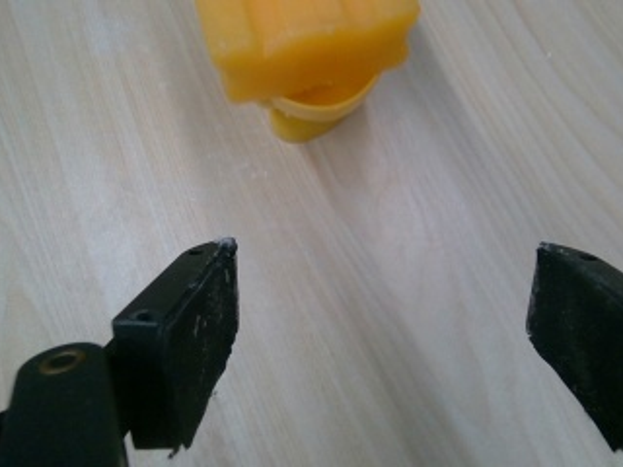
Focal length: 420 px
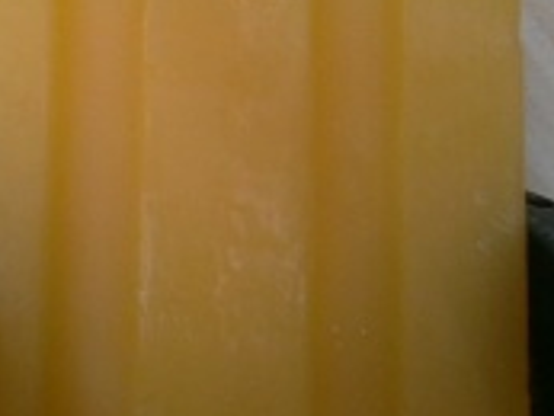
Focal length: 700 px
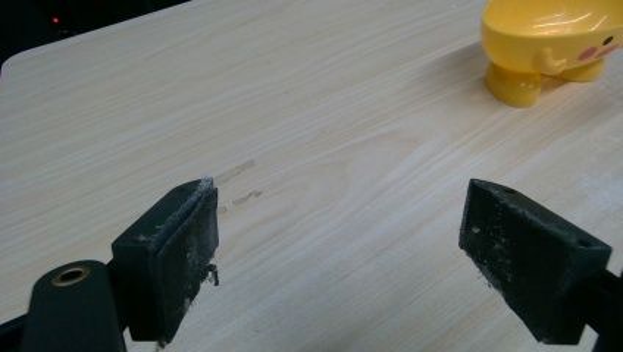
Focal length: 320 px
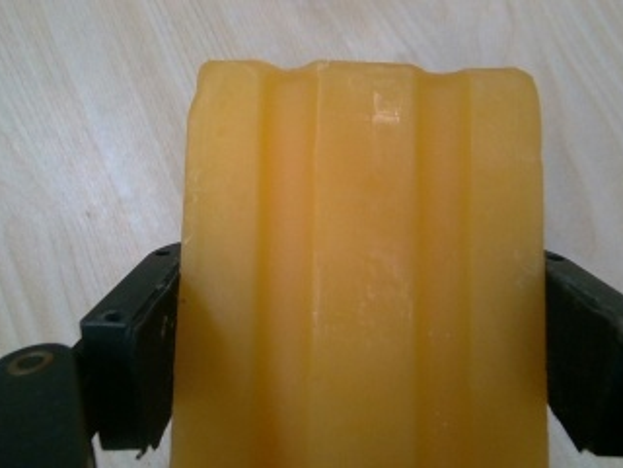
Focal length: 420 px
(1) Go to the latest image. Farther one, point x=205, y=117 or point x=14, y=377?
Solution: point x=205, y=117
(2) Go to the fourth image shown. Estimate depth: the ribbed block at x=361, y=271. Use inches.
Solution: approximately 3.0 inches
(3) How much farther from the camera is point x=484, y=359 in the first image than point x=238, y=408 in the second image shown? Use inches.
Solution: 4.3 inches
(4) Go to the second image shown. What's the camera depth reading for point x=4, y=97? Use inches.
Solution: approximately 2.9 inches
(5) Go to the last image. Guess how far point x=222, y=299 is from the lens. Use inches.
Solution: approximately 3.1 inches
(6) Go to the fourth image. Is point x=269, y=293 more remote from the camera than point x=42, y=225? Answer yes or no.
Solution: no
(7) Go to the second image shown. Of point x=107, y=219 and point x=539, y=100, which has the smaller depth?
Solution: point x=107, y=219
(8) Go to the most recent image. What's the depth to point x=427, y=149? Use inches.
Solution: approximately 3.2 inches
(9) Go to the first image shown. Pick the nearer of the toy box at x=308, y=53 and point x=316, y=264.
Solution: the toy box at x=308, y=53
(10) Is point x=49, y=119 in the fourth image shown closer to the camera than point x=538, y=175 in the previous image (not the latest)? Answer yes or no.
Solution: yes
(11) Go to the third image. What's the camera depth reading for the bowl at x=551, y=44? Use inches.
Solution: approximately 7.5 inches
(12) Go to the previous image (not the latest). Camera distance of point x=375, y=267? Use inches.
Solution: approximately 6.6 inches
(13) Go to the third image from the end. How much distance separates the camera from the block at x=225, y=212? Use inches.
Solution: approximately 3.0 inches
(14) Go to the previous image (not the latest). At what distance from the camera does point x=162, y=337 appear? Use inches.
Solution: approximately 2.7 inches
